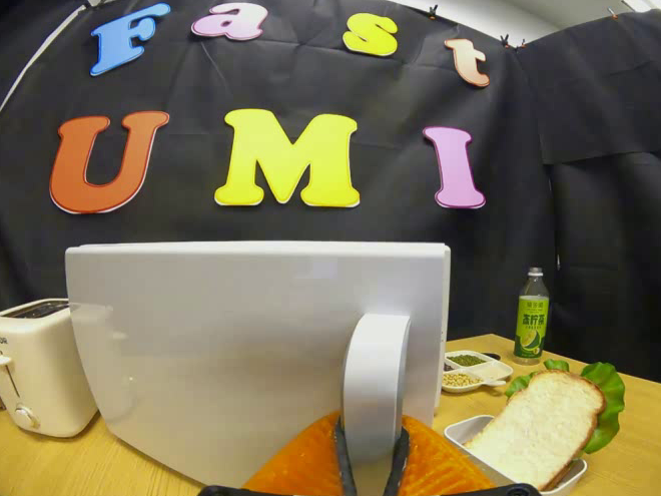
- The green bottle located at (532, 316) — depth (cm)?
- Approximately 48.4 centimeters
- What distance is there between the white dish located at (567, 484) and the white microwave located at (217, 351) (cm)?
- Approximately 28.0 centimeters
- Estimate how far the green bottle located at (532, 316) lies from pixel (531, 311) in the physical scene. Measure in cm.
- Approximately 1.1 centimeters
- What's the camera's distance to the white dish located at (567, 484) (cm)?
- Approximately 12.7 centimeters
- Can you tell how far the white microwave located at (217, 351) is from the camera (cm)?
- Approximately 14.9 centimeters
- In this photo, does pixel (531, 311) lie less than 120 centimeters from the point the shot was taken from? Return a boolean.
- True
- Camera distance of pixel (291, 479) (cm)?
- Approximately 7.3 centimeters
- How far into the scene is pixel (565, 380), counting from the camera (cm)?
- Approximately 19.3 centimeters
